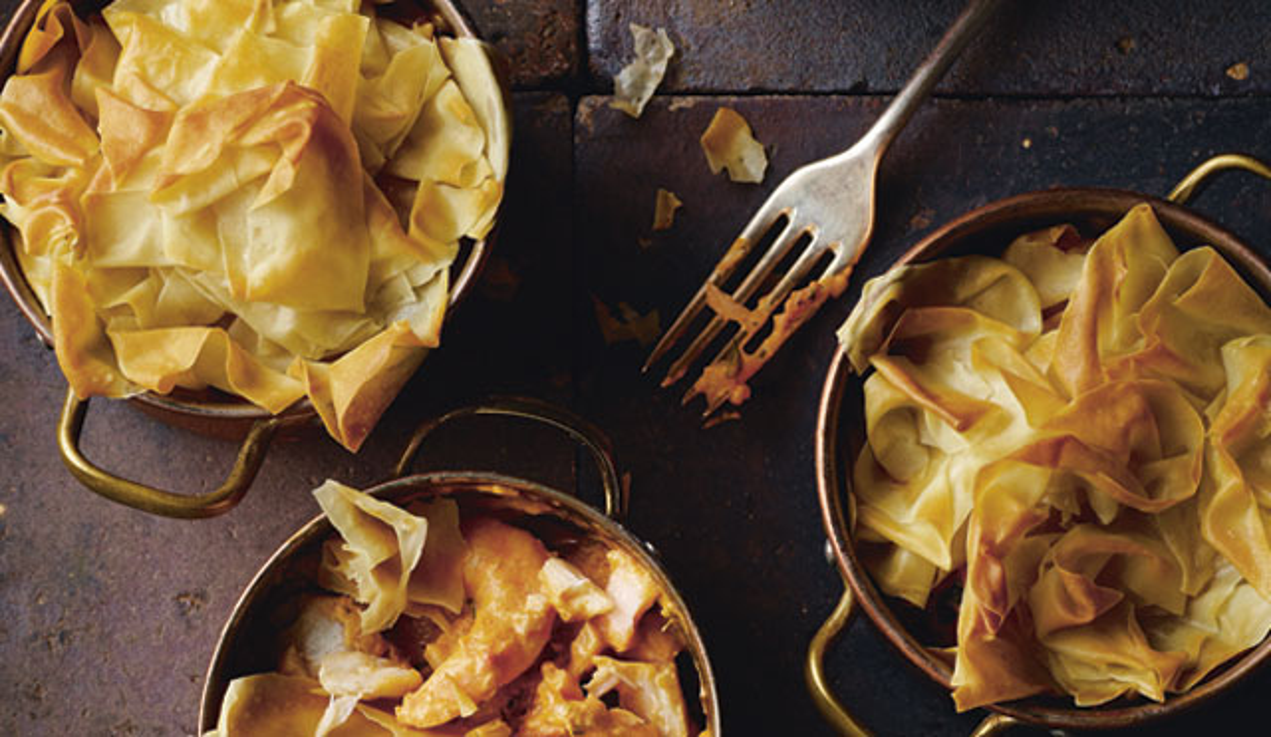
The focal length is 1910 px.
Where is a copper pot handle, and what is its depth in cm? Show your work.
Position in the image: (543, 418)
Opposite edges: (425, 422), (612, 457)
Span in the image = sqrt((612 - 425)^2 + (457 - 422)^2) = 190 px
Real span: about 4.0 cm
Distance from the camera = focal length * real span / span in the image = 1910 * 4.0 / 190 = 40.2 cm
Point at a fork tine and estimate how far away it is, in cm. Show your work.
Position in the image: (775, 302)
Opposite edges: (702, 416), (823, 241)
Span in the image = sqrt((823 - 702)^2 + (416 - 241)^2) = 213 px
Real span: about 4.7 cm
Distance from the camera = focal length * real span / span in the image = 1910 * 4.7 / 213 = 42.1 cm
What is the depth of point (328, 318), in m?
0.385
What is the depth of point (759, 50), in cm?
43.7
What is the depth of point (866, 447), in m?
0.399
